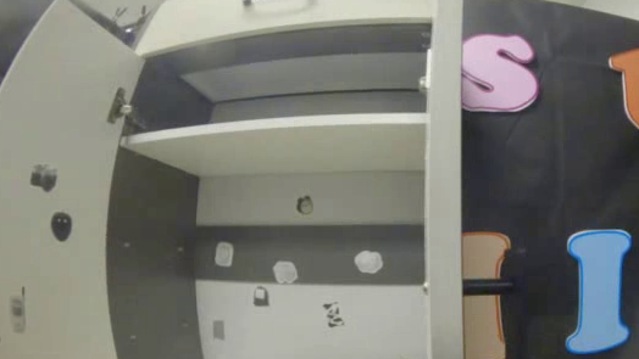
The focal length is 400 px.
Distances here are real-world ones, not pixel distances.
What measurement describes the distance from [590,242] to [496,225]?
0.200 m

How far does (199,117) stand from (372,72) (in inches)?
14.56

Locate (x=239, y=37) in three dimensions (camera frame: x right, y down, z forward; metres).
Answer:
(-0.142, -0.241, 0.553)

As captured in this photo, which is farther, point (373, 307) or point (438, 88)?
point (373, 307)

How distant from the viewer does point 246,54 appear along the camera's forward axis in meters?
0.602

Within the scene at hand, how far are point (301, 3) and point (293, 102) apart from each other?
26.7 cm

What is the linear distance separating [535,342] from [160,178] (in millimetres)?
806

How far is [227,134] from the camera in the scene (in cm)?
53.4

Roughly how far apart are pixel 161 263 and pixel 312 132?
1.297 feet

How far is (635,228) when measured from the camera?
567 millimetres

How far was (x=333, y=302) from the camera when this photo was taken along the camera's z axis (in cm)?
68.8

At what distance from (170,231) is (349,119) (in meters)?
0.430

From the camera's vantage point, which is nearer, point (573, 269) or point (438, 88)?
point (438, 88)

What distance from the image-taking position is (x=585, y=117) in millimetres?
656

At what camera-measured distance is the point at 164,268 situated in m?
0.664

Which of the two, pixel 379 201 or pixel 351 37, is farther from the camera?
pixel 379 201

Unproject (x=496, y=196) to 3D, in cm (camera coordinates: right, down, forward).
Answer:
(33.9, 3.4, 68.0)

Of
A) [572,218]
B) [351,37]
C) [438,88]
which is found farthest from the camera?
[572,218]

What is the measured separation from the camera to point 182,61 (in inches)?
24.56

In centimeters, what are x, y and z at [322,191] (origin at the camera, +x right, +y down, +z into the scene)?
(0.6, 2.6, 73.7)

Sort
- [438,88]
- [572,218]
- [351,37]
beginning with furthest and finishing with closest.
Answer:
1. [572,218]
2. [351,37]
3. [438,88]

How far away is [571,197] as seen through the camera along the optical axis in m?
0.628

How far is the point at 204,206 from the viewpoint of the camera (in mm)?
778
